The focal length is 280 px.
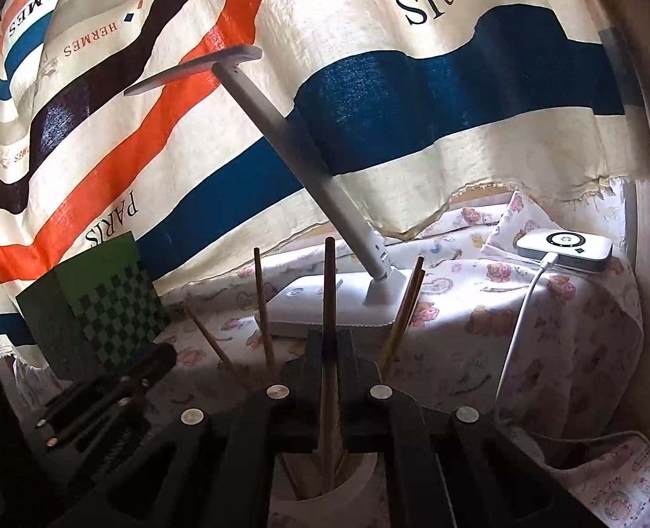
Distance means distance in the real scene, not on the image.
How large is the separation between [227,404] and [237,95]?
10.28 inches

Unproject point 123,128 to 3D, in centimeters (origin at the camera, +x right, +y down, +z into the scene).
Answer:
(-27.6, -18.4, 27.3)

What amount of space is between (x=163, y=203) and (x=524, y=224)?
419mm

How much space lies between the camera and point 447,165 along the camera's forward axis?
179 millimetres

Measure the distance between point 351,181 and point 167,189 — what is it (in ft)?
0.80

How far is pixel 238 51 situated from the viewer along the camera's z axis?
0.546 ft

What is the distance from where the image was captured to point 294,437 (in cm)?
6.4

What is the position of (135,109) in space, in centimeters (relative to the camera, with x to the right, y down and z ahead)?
(-25.9, -21.0, 27.0)

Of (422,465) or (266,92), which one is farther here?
(266,92)

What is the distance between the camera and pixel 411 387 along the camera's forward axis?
7.73 inches

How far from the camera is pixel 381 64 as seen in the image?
0.13m

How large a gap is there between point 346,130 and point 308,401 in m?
0.14

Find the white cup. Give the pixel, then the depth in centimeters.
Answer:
[365, 471], 13.4 centimeters

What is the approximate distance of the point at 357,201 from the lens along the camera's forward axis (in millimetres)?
181

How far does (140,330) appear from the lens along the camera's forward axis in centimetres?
26.7

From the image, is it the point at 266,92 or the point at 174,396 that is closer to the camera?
the point at 266,92

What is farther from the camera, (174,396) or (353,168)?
(174,396)

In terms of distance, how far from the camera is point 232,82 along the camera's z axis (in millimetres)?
177
